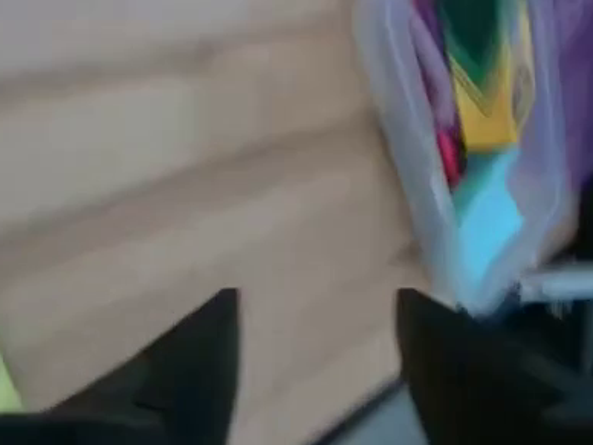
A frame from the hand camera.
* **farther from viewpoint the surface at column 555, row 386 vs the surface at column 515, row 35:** the surface at column 515, row 35
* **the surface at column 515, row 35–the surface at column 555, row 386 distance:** 28.5 centimetres
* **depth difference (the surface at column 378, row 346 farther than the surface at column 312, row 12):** 8.8 centimetres
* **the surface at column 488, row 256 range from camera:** 34.8 centimetres
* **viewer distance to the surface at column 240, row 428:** 25.8 centimetres
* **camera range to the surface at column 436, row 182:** 26.6 centimetres
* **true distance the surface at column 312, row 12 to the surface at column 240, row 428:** 21.3 centimetres
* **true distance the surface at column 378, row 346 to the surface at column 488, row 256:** 10.2 centimetres
